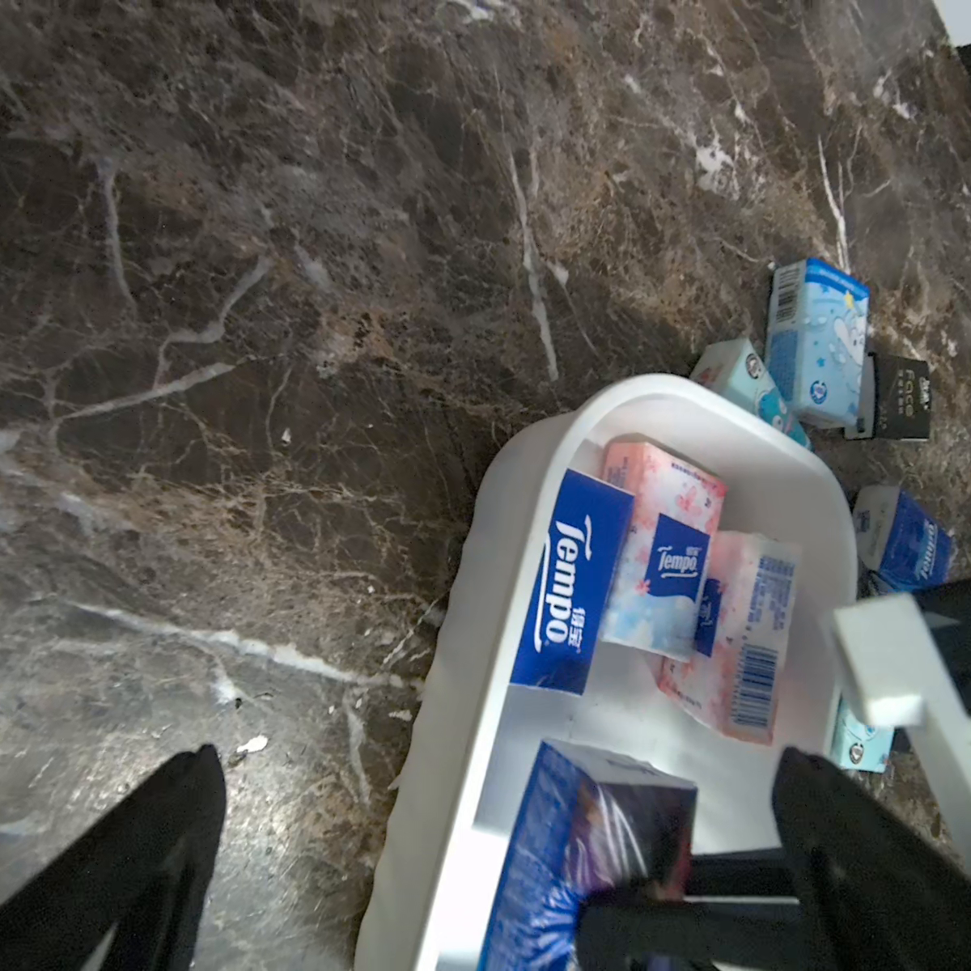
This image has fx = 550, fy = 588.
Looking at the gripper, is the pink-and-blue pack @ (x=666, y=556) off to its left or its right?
right

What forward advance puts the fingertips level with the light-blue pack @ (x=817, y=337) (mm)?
210 mm

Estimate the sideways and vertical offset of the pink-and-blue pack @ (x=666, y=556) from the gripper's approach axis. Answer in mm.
right: 60 mm / down: 35 mm

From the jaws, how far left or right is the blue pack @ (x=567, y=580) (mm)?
right: 19 mm

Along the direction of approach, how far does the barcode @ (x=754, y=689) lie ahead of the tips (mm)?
89 mm

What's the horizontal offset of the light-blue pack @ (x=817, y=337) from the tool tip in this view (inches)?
right: 6 in

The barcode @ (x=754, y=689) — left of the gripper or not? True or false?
false

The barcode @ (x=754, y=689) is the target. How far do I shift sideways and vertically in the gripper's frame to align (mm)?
right: 93 mm / down: 76 mm

